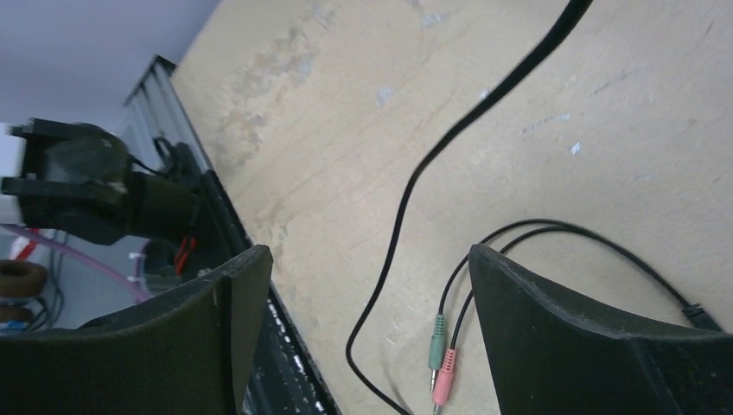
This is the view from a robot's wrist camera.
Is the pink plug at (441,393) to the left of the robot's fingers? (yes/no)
no
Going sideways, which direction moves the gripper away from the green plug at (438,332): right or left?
left
